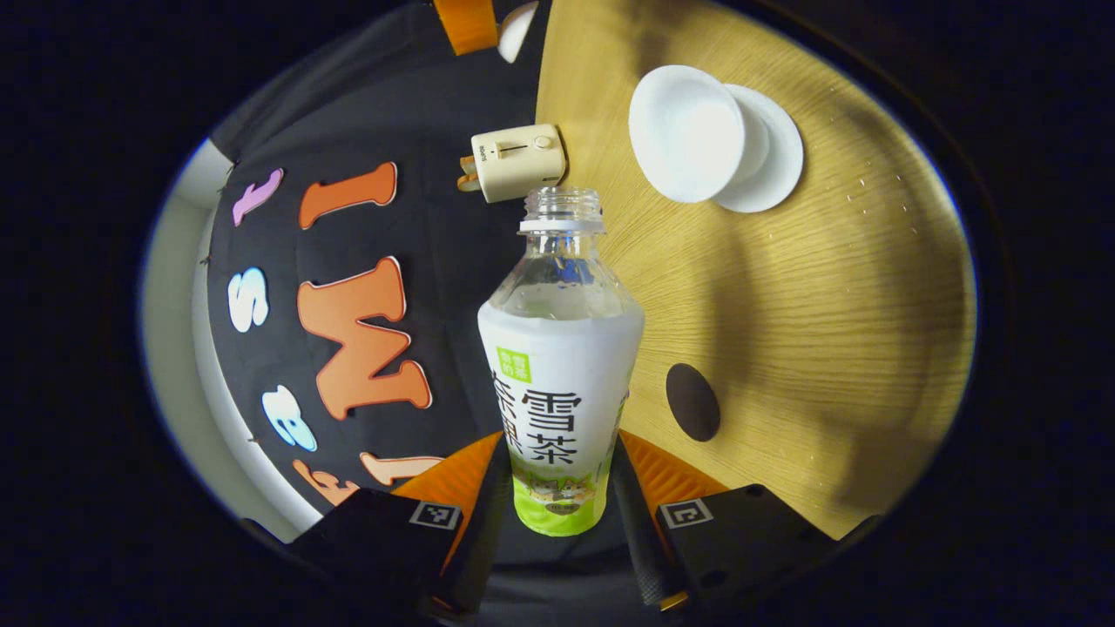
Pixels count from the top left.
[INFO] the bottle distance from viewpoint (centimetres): 8
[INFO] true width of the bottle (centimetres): 5
